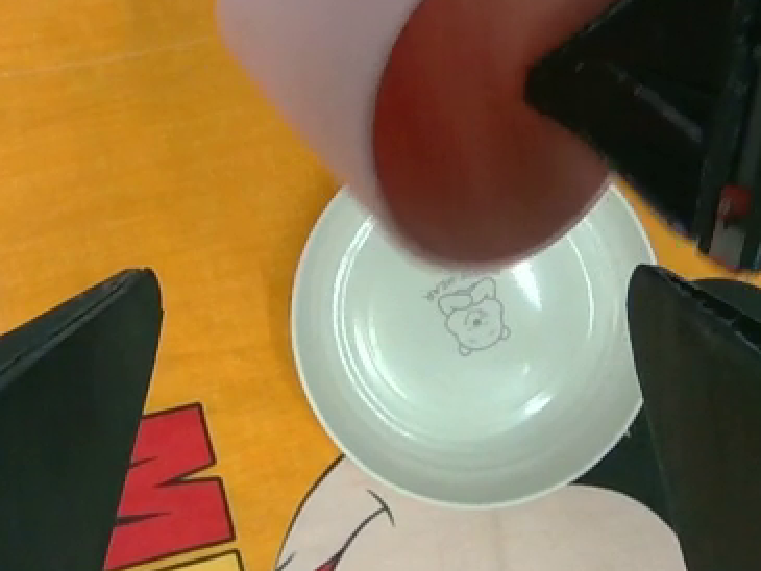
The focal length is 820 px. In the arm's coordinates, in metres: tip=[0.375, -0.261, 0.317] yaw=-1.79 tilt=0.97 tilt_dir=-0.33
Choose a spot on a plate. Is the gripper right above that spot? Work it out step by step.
Plate: at (474, 388)
Where the gripper would land: (316, 267)
Offset right in the picture ≈ 0.087 m
Offset up in the picture ≈ -0.067 m
Picture right, in the arm's axes = (cos(yaw), sin(yaw)) = (cos(-1.79), sin(-1.79)) = (-0.217, -0.976)
Picture up, in the arm's axes = (-sin(yaw), cos(yaw)) = (0.976, -0.217)
Move = offset right · picture right + offset up · picture up = 0.087 · (-0.217, -0.976) + (-0.067) · (0.976, -0.217) = (-0.084, -0.070) m
Goal = tip + move = (0.375, -0.261) + (-0.084, -0.070) = (0.291, -0.331) m
Distance to move = √((-0.084)² + (-0.070)²) = 0.109 m
Lined up (within 0.02 m)? 0.109 ≥ 0.02, so no
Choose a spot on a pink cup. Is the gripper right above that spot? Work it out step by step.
Pink cup: at (438, 144)
Where the gripper would land: (316, 267)
Offset right in the picture ≈ 0.026 m
Offset up in the picture ≈ 0.039 m
Picture right, in the arm's axes = (cos(yaw), sin(yaw)) = (cos(-1.79), sin(-1.79)) = (-0.217, -0.976)
Picture up, in the arm's axes = (-sin(yaw), cos(yaw)) = (0.976, -0.217)
Move = offset right · picture right + offset up · picture up = 0.026 · (-0.217, -0.976) + 0.039 · (0.976, -0.217) = (0.032, -0.034) m
Goal = tip + move = (0.375, -0.261) + (0.032, -0.034) = (0.407, -0.295) m
Distance to move = √(0.032² + (-0.034)²) = 0.047 m
Lined up (within 0.02 m)? 0.047 ≥ 0.02, so no
